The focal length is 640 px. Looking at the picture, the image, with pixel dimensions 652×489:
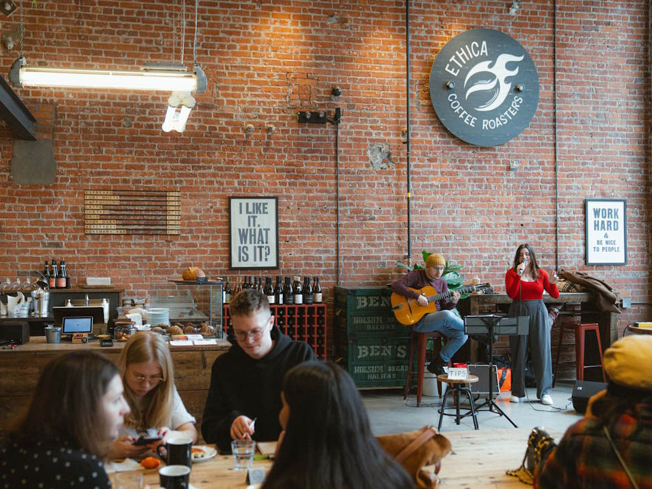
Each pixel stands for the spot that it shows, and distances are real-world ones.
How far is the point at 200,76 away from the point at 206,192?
8.53 feet

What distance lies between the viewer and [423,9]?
8187 mm

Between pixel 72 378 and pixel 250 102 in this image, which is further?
pixel 250 102

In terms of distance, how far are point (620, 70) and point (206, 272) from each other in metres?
6.17

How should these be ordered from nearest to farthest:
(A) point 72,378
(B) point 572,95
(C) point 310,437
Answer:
(C) point 310,437 → (A) point 72,378 → (B) point 572,95

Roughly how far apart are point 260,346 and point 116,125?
5.34 metres

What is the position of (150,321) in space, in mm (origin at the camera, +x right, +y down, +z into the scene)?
(-1628, 717, 5939)

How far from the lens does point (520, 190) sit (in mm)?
8391

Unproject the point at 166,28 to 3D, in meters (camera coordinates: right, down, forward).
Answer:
(-1.88, -2.54, 7.55)

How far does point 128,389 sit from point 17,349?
2.10 m

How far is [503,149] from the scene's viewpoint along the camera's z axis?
8355mm

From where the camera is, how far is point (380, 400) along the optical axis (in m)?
7.19

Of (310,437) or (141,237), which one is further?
(141,237)

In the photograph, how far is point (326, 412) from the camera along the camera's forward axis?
4.73 ft

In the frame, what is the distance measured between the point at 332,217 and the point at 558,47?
12.7ft

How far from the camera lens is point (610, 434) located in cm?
181

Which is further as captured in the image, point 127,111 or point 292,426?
point 127,111

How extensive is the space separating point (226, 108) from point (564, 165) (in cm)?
447

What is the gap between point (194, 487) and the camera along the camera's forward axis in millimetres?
2099

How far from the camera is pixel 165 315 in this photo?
6.06 meters

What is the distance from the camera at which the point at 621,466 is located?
1784 mm

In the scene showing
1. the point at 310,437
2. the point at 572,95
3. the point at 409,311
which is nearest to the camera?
the point at 310,437

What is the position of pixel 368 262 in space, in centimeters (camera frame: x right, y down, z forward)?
(53, 22, 798)
